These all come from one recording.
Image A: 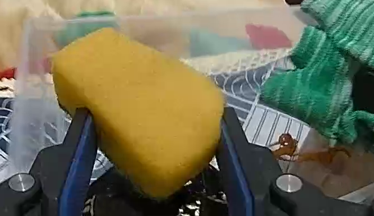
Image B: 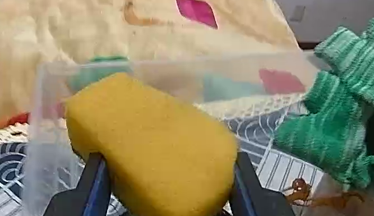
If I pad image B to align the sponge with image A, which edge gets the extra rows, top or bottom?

bottom

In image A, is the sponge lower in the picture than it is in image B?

no

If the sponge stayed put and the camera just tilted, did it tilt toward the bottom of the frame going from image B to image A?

yes

